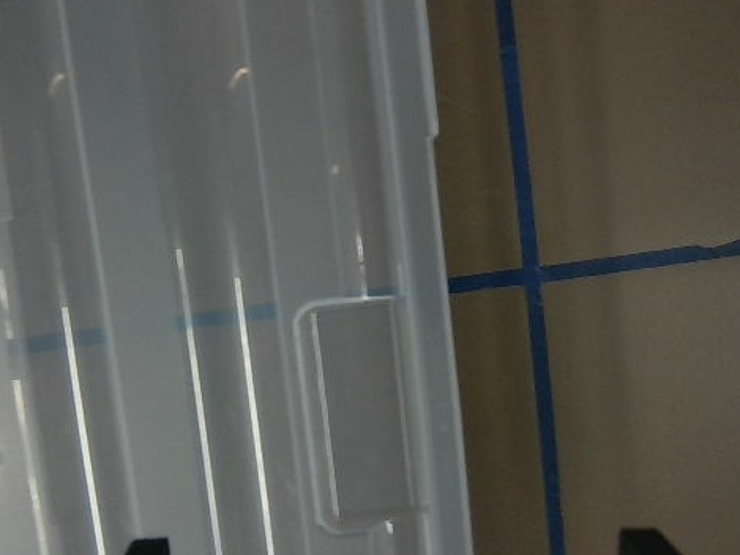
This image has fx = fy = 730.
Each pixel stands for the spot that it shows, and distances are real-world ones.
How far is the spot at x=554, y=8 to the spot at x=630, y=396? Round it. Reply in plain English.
Approximately 24 cm.
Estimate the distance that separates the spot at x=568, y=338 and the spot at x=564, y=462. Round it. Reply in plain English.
They're about 8 cm apart.
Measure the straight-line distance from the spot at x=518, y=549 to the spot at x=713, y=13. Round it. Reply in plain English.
I'd say 35 cm.
